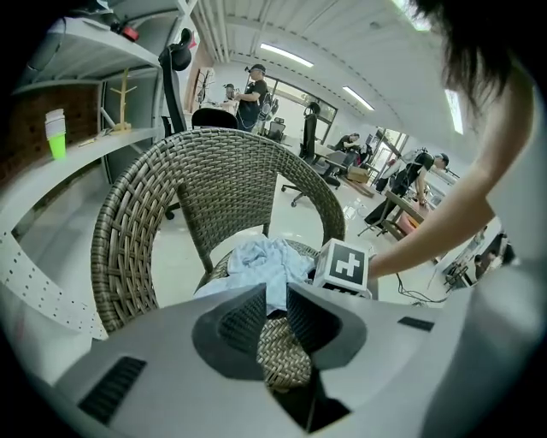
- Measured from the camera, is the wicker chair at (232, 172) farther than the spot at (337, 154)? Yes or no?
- No.
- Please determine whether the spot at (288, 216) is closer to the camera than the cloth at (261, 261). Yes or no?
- No.
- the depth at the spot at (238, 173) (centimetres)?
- 28.9 centimetres.
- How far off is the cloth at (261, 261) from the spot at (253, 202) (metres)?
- 0.163 metres.
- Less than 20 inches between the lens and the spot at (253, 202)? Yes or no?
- Yes.
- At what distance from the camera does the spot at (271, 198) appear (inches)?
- 15.7 inches.
